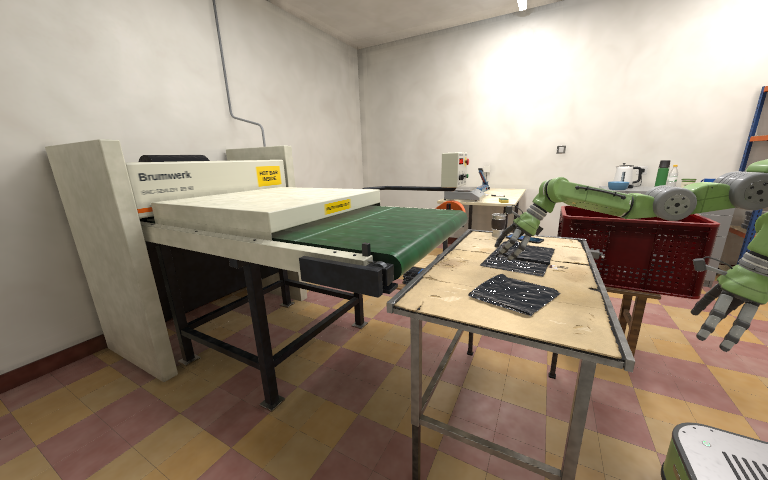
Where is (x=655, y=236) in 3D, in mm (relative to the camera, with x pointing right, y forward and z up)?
(1322, 1439, 17)

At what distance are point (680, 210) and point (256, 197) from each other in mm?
1756

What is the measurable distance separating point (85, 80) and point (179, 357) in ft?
5.946

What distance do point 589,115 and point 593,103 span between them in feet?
0.382

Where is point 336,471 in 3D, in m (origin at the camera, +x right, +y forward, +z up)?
(-0.189, 1.177, -0.922)

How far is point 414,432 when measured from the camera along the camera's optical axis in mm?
1036

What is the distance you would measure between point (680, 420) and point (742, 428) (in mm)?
232

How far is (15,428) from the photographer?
1.416 metres

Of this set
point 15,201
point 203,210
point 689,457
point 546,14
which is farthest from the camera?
point 546,14

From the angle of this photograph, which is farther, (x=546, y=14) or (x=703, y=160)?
(x=546, y=14)

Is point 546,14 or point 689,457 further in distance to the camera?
point 546,14

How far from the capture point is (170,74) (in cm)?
220.5

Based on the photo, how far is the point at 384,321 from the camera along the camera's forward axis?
7.400 feet

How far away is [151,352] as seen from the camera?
1658 mm

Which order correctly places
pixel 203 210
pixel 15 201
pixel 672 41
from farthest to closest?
1. pixel 672 41
2. pixel 15 201
3. pixel 203 210

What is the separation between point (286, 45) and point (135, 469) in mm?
3530

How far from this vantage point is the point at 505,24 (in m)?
3.281

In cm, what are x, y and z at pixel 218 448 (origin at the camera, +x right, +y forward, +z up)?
(-72.1, 128.6, -90.8)

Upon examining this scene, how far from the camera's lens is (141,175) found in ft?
4.946

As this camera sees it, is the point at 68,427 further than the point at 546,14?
No

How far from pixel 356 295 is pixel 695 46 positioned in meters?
3.716

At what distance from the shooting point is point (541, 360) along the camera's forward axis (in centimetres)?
177.7

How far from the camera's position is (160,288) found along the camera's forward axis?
1.816 metres
